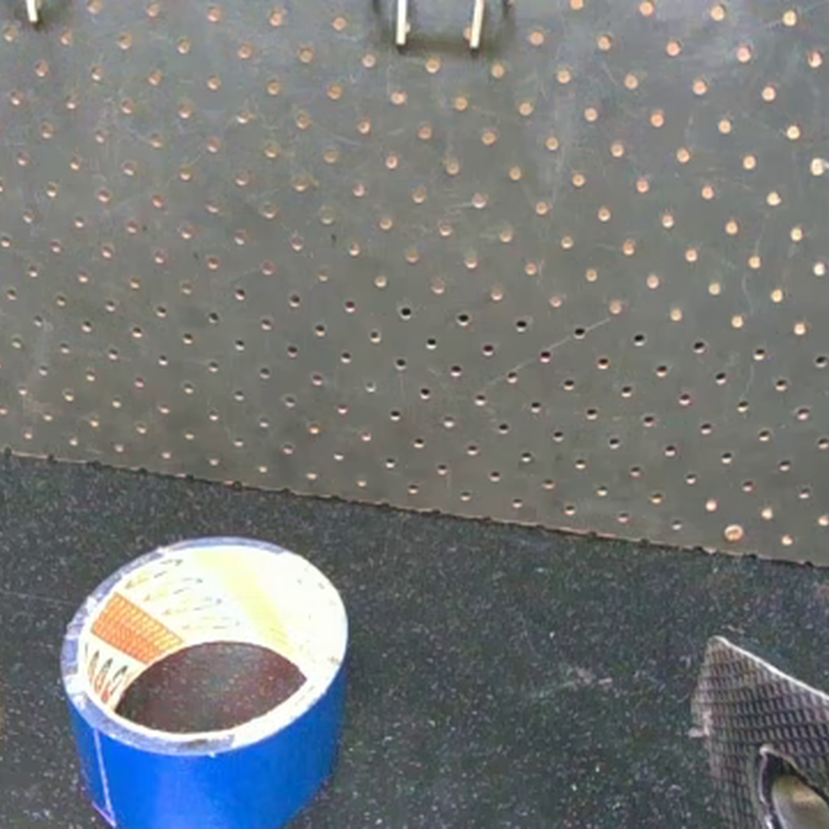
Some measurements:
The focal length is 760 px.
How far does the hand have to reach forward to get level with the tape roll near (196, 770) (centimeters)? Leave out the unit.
6
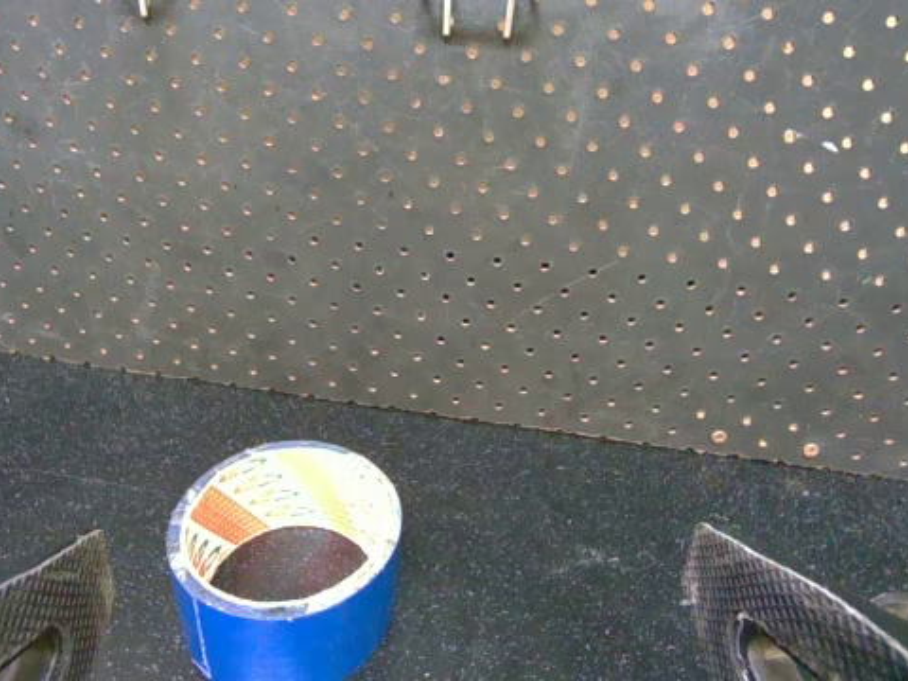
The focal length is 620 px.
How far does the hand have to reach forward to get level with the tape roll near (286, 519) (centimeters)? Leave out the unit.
14
